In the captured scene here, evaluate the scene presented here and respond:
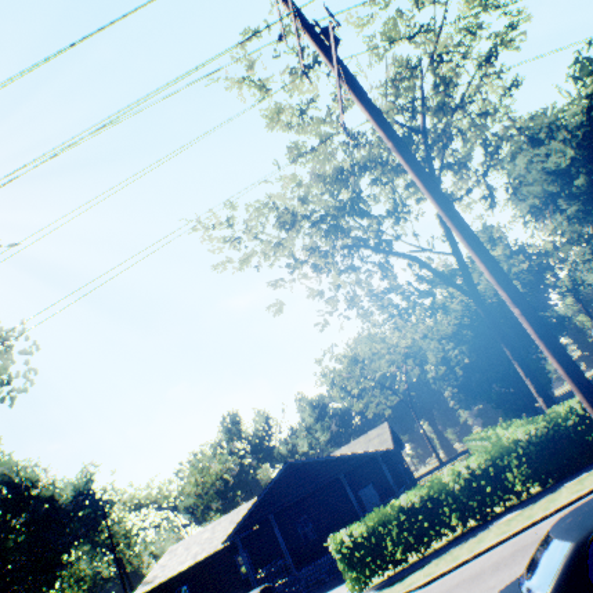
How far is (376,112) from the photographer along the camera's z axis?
6.92 meters

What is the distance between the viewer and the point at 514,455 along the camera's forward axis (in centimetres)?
1653

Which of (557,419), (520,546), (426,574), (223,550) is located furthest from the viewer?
(223,550)

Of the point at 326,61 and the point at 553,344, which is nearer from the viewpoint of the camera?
the point at 553,344

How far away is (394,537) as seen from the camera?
17847 millimetres

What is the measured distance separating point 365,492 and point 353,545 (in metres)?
13.9

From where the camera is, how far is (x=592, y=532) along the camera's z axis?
16.5 feet

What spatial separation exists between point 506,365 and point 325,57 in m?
56.4

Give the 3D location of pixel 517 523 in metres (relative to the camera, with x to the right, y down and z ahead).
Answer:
(7.00, 7.14, 13.36)

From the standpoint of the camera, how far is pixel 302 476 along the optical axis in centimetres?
2709

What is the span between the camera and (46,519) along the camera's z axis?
74562 millimetres

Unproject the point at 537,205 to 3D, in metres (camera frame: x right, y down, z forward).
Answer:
(31.33, -11.84, 54.96)

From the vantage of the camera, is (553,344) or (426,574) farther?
(426,574)

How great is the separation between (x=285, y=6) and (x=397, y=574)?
1785cm

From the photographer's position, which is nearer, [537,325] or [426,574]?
[537,325]

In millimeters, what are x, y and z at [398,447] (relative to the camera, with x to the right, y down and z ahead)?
(9532, 13818, 39873)

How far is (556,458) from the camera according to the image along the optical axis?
15.9m

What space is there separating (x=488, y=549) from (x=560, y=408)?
6.71 m

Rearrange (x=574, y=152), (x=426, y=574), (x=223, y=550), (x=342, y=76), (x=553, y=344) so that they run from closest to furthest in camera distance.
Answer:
(x=553, y=344)
(x=342, y=76)
(x=426, y=574)
(x=223, y=550)
(x=574, y=152)

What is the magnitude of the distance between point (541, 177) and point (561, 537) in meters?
61.9

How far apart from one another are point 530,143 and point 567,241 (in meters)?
16.0

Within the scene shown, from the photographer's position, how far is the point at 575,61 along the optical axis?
53.3m

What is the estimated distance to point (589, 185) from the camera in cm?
4942
